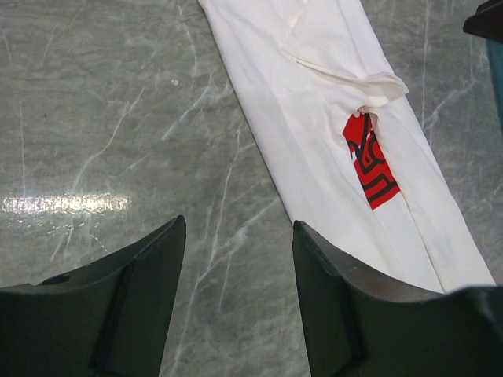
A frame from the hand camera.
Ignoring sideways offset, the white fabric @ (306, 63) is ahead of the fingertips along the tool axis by 295 mm.
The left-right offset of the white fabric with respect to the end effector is 74 mm to the right.
